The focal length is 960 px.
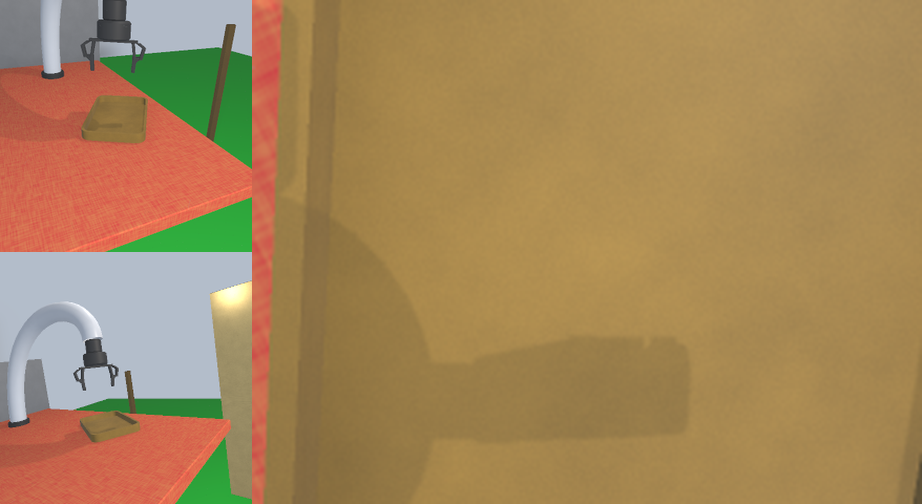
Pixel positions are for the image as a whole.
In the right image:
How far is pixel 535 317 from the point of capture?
0.226 m

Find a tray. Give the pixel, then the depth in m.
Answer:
(658, 168), 0.217 m

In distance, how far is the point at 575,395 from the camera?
0.230 meters

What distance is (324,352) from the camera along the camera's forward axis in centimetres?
22.9

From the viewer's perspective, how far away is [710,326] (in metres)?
0.226
